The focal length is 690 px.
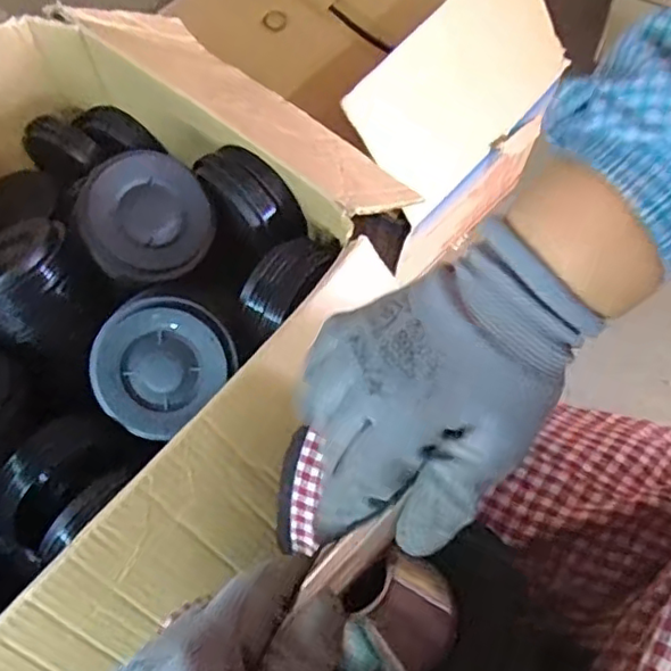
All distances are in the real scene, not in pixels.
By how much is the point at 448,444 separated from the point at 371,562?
0.06 m

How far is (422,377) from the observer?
262 millimetres

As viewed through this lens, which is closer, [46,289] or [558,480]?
[558,480]

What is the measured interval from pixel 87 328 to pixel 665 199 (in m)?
0.53

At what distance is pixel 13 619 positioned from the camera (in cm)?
49.0

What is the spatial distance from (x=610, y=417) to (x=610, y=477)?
6.3 cm

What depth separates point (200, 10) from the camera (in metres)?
1.20

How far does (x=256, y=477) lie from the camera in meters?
0.58

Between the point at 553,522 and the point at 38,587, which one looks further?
the point at 38,587

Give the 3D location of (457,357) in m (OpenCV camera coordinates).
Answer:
(0.047, 0.008, 0.262)

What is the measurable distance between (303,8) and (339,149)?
0.51 metres

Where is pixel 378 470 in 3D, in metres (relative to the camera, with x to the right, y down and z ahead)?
(0.017, 0.054, 0.274)

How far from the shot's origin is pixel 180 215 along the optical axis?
0.65m

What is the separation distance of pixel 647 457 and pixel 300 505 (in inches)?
8.50

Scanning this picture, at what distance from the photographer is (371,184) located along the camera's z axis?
29.27 inches

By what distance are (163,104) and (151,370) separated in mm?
305

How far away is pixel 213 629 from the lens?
249 mm

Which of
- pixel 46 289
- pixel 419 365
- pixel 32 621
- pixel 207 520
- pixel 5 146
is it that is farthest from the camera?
pixel 5 146

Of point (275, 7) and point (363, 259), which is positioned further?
point (275, 7)

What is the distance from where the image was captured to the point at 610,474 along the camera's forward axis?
40.7 centimetres

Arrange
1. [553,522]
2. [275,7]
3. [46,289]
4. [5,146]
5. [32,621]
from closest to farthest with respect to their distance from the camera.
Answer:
[553,522] → [32,621] → [46,289] → [5,146] → [275,7]

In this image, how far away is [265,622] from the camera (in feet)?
0.86

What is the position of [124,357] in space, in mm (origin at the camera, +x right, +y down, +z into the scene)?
(-179, 19, 584)
